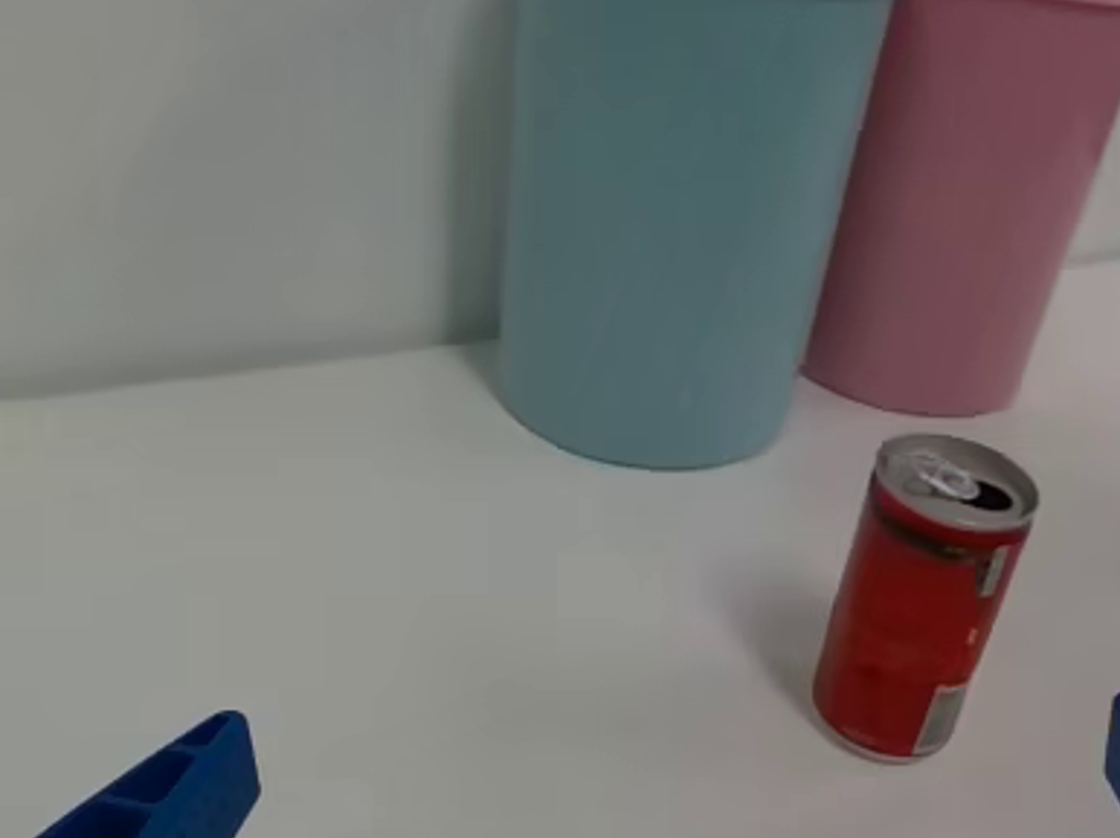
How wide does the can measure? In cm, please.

4.8cm

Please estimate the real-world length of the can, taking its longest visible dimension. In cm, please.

11.2cm

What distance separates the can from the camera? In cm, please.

35.6cm

